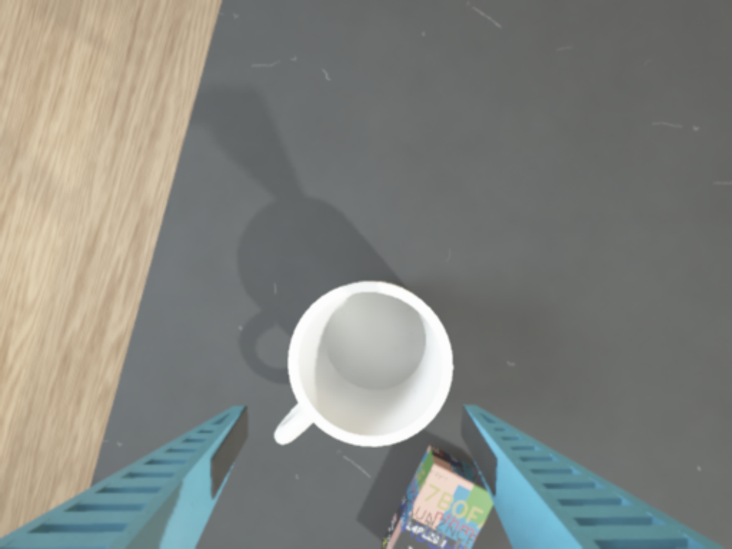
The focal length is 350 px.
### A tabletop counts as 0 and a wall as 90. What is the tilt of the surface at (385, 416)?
89 deg

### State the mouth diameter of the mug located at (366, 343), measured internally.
8 cm

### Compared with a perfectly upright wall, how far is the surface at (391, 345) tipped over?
90 deg

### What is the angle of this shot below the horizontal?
86 deg

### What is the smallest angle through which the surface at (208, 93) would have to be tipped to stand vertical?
90 deg

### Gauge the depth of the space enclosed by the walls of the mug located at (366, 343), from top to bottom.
7 cm

